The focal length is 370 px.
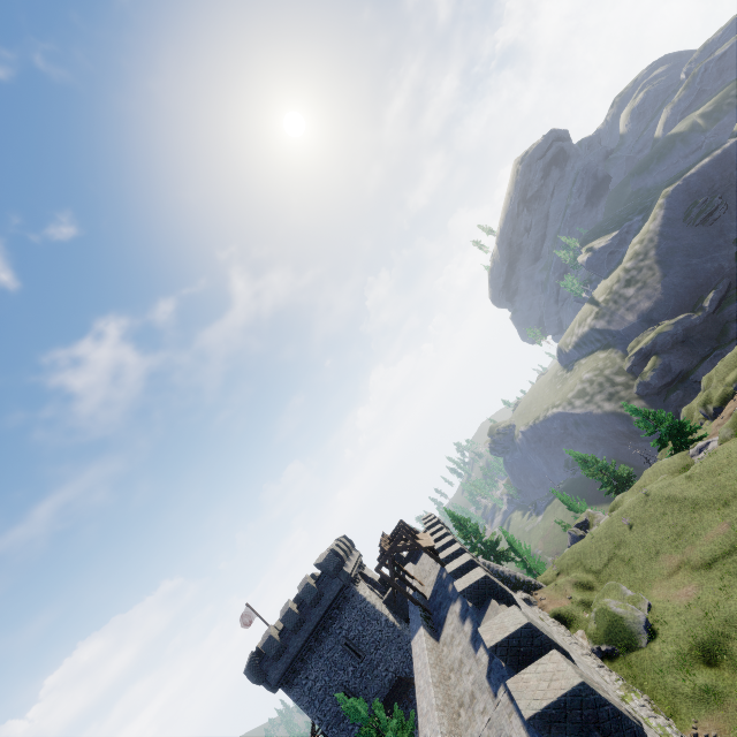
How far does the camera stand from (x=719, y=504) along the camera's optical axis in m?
25.4

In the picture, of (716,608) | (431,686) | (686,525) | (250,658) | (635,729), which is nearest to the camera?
(635,729)

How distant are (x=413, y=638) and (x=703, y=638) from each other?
1557 cm

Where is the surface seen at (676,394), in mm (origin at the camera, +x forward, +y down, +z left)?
(71375, 5019, -59665)

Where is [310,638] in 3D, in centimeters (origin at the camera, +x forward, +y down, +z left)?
(3170, 2323, 500)

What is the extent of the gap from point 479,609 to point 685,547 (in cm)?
2135

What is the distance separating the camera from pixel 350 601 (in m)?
32.6

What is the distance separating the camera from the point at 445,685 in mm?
14852

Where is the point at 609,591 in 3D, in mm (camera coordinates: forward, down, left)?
(27078, 16374, -17728)

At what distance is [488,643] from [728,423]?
108 ft

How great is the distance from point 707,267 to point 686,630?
88.2 meters

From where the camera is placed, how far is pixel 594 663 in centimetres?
2198

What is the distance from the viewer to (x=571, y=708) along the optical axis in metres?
6.90

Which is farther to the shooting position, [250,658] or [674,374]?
[674,374]

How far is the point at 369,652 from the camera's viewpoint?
31.4 meters

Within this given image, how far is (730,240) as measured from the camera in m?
78.7

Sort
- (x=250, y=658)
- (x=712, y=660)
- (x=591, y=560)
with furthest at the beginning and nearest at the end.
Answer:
(x=591, y=560) → (x=250, y=658) → (x=712, y=660)

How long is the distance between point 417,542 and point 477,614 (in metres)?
9.77

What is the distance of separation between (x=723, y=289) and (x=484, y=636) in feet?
313

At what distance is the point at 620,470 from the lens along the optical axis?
4734cm

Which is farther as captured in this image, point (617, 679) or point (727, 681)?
point (617, 679)

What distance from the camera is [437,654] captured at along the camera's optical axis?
57.0ft

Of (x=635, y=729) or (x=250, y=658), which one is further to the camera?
(x=250, y=658)
